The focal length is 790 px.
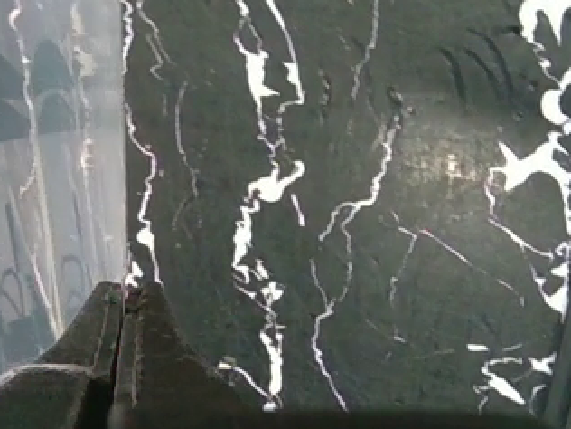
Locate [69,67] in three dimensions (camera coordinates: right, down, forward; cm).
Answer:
(-8.1, -5.5, 28.6)

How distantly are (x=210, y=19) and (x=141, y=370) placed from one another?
0.187m

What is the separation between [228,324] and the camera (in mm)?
301

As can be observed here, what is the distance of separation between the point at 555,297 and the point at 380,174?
0.214ft

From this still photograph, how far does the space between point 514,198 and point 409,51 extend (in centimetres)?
5.5

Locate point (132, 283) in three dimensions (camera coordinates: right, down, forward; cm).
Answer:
(-6.2, 2.8, 30.9)

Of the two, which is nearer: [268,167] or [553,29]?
[553,29]

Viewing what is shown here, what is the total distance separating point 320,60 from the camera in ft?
0.839

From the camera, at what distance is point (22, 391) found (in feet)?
0.285

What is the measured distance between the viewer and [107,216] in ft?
0.992

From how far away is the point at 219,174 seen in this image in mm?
281

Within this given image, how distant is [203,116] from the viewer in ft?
0.903

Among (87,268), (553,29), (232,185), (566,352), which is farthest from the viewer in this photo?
(87,268)

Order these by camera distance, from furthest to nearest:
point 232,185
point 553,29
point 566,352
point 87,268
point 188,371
point 87,268 → point 232,185 → point 566,352 → point 553,29 → point 188,371

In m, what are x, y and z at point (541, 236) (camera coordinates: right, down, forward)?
(0.076, 0.007, 0.253)

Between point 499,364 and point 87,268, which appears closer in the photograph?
point 499,364

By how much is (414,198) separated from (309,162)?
36 mm

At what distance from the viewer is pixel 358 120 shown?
258mm

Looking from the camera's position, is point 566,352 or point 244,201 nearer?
point 566,352

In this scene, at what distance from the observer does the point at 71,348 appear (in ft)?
0.334

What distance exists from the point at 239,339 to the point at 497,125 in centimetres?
12.3

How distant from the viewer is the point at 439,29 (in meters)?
0.241
